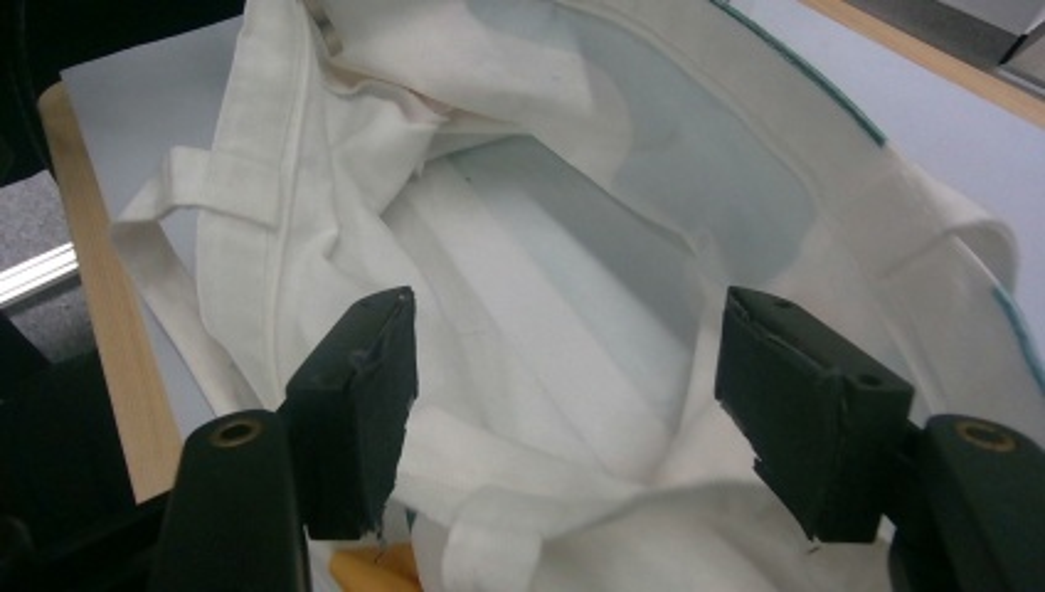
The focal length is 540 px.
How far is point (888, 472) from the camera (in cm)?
6.9
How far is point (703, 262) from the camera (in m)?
0.247
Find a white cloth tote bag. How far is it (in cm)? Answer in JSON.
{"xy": [484, 191], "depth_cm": 31.8}
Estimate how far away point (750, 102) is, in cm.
19.1
